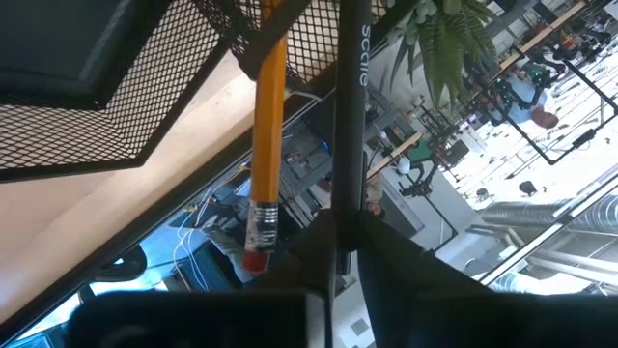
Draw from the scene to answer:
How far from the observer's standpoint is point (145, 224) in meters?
0.36

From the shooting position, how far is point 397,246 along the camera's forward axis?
0.249ft

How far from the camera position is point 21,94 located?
0.492 feet

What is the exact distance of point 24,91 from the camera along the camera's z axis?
150 mm

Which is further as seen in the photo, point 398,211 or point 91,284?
point 398,211

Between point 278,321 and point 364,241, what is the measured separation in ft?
0.17

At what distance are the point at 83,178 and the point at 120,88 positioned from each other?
0.10 metres

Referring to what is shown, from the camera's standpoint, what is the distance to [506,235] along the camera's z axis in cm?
301.8

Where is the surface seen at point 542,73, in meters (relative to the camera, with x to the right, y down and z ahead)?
(2.161, -0.903, 2.869)

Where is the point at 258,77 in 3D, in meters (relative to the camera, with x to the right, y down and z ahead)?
(-0.013, -0.025, 0.083)

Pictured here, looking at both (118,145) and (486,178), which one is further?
(486,178)

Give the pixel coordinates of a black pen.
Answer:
[346, 87]

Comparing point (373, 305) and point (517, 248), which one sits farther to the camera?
point (517, 248)

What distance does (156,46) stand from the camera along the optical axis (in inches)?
6.56

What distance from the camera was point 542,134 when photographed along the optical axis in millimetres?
2907

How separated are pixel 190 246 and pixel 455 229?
311.2 centimetres

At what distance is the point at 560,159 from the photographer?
113.33 inches

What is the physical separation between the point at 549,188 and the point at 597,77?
1.02 metres
